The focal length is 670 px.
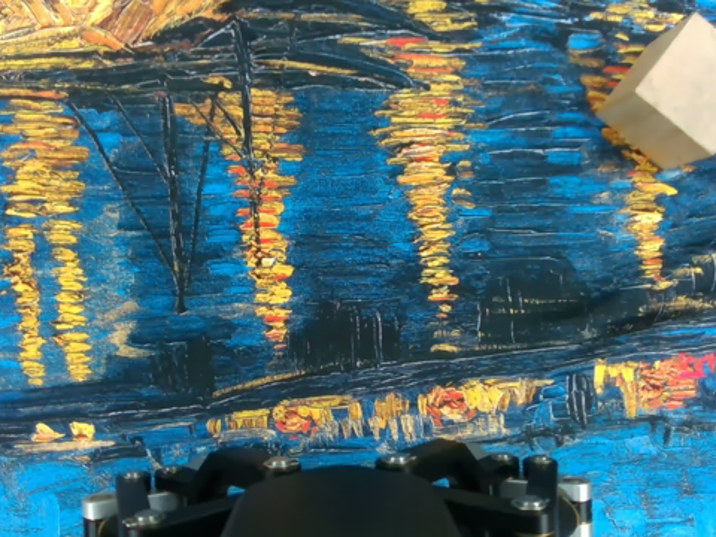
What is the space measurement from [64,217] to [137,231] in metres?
0.048

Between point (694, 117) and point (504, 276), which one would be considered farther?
point (504, 276)

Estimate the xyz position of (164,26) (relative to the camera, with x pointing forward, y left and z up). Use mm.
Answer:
(439, 126, 157)

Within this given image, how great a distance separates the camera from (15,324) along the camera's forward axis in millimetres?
435

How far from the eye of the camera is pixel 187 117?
1.442 ft

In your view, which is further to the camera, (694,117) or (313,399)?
(313,399)

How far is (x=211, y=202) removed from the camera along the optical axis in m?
0.440

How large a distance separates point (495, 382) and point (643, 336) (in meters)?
0.102

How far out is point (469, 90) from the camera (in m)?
0.447

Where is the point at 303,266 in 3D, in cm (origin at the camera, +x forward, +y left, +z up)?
(44.4, 3.6, 0.1)

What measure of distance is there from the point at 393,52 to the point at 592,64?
5.17 inches

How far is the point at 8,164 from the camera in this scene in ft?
1.425

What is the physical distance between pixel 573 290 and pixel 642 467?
127 mm

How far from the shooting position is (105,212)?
0.438m

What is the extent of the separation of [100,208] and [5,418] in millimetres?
151

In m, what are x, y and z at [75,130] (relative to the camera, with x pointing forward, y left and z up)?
(0.437, 0.184, 0.090)

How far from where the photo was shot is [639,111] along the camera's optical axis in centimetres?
40.7

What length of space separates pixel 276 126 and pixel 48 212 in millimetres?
159

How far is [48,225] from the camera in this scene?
0.436 metres

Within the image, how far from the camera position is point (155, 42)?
17.28 inches

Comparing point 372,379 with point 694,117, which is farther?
point 372,379
